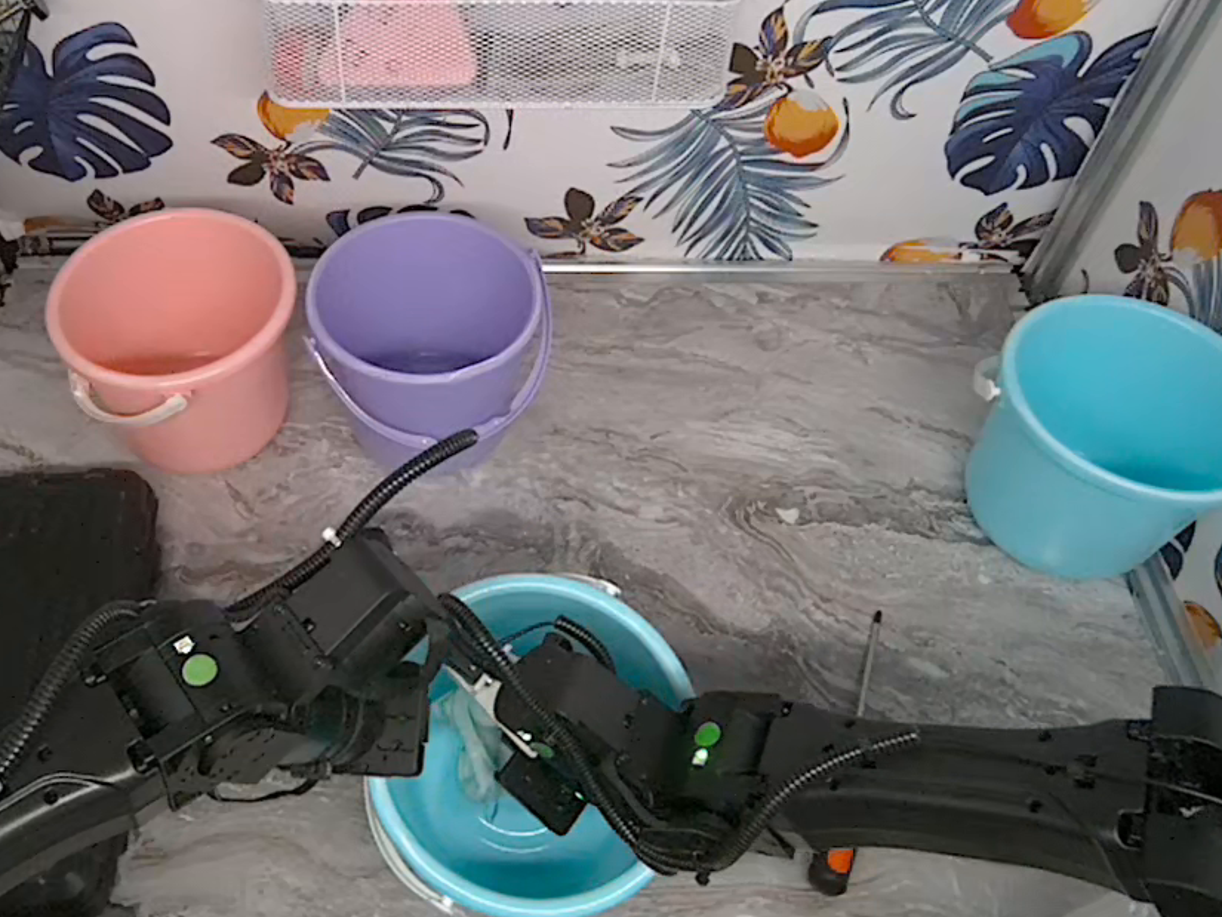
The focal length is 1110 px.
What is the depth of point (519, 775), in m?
0.744
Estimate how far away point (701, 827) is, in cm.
58.4
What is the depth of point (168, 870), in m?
0.843
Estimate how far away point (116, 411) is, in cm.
97.5
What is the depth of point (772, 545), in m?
1.024
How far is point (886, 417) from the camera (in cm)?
112.2
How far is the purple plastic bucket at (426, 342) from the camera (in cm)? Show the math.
Edges: (302, 342), (550, 342)
Actual size ≈ 21.2 cm
Size in pixels = 550 − 302 = 248 px
Distance from the camera = focal length × actual size / size in pixels = 1110 × 21.2 / 248 = 94.9 cm
